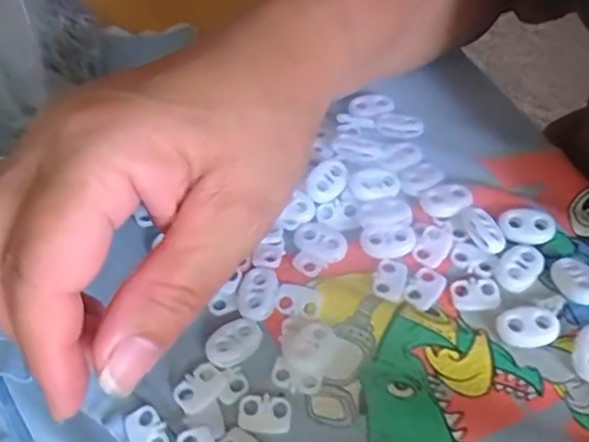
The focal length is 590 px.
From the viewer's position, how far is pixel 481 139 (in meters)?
0.28

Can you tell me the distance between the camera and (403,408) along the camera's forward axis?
8.10 inches

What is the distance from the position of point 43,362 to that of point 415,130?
0.19 meters

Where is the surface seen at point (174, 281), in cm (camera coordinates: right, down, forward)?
(-3.1, 1.6, 15.2)

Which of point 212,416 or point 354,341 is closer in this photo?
point 212,416

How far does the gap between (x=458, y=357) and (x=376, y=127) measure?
115mm

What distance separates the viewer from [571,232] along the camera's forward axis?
247 mm

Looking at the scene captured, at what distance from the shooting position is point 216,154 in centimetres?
15.5

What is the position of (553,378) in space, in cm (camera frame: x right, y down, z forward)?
(9.3, 5.7, 21.3)

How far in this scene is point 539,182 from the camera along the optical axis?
266 mm

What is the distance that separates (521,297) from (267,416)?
0.356 feet

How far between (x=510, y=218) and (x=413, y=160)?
48 mm

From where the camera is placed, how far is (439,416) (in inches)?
8.02

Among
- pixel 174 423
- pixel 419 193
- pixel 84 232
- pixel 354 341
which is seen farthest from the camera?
pixel 419 193

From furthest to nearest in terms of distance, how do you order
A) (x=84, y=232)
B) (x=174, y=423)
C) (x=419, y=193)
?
(x=419, y=193) → (x=174, y=423) → (x=84, y=232)

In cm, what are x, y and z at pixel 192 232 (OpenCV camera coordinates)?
(-2.7, 0.3, 15.6)

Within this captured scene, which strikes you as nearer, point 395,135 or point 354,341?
point 354,341

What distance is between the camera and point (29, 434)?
199mm

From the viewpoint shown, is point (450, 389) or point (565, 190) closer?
point (450, 389)

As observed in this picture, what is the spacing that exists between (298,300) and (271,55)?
0.10 metres

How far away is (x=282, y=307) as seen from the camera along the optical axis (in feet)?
0.75

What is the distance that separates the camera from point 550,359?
0.22m

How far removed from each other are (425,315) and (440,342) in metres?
0.01
